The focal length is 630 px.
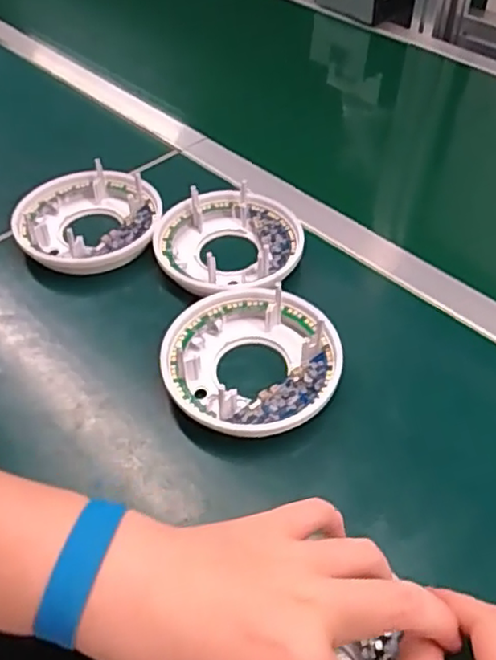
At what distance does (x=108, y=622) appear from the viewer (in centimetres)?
28.7

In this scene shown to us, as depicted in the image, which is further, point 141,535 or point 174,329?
point 174,329

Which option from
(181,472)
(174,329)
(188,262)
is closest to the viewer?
(181,472)

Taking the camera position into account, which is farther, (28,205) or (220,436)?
(28,205)

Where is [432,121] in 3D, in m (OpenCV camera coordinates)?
(0.307, -0.348, 1.009)

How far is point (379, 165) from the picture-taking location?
1.102m

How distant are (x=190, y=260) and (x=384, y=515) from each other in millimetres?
270

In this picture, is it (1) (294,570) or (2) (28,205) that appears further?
(2) (28,205)

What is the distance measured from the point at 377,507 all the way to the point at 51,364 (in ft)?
0.864

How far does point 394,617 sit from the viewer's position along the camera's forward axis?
299 millimetres

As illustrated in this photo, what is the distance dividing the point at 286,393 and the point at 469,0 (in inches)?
30.32

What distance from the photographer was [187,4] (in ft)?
3.961

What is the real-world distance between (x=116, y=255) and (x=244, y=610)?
1.095 feet

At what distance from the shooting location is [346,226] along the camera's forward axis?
0.600 m

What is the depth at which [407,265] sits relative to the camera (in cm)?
56.1

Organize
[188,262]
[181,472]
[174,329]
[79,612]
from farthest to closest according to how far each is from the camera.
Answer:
[188,262]
[174,329]
[181,472]
[79,612]

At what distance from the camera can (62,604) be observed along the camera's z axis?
0.293 metres

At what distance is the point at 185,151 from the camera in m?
0.679

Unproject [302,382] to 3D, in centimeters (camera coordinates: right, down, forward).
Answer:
(4.0, 3.7, 46.2)

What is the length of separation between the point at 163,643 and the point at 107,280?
34.2cm

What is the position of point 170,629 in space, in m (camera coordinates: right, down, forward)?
(-0.032, 0.126, 0.283)

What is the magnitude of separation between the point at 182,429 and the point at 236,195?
0.244 m

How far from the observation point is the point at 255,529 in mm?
335
